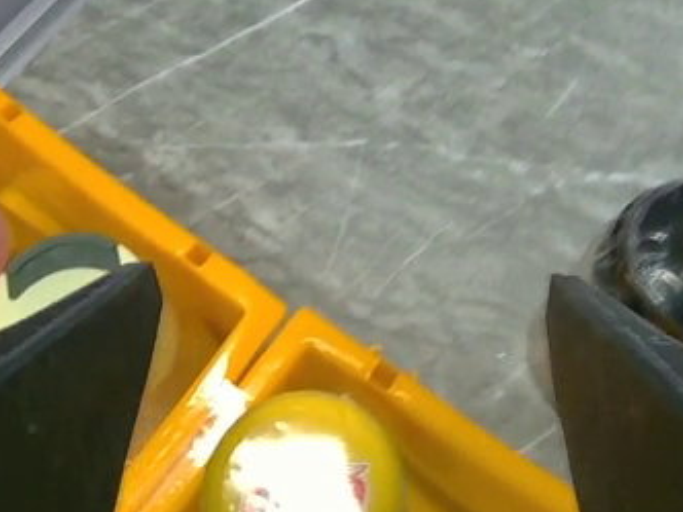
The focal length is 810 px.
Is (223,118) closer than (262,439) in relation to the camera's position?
No

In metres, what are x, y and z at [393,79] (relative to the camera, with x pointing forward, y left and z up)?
(0.387, -0.026, 0.086)

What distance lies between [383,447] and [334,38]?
11.58 inches

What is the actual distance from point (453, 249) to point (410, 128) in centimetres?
6.4

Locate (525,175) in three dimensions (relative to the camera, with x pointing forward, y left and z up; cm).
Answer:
(36.9, -8.6, 3.7)

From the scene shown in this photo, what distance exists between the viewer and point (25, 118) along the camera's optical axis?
0.939 ft

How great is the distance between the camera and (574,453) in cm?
12.8

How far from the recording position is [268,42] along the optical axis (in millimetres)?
393

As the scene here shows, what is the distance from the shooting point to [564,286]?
0.450 ft

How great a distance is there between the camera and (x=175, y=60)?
0.39 m

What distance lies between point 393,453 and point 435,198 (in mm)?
236

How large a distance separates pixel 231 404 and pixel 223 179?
0.465 feet

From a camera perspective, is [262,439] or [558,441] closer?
[262,439]

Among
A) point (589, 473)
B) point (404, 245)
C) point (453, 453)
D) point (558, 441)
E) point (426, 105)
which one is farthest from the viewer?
point (426, 105)

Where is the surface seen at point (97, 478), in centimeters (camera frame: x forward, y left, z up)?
(12.5, 3.6, -3.3)

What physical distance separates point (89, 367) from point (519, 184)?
0.914 feet

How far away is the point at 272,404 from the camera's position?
0.14 meters

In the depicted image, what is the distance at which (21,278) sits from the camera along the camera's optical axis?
0.753 ft

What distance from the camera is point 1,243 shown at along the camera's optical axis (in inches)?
10.21

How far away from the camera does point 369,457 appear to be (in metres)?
0.13

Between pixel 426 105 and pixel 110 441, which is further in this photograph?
pixel 426 105

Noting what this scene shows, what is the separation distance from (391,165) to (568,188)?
0.271ft

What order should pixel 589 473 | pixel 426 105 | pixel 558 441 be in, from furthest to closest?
pixel 426 105, pixel 558 441, pixel 589 473
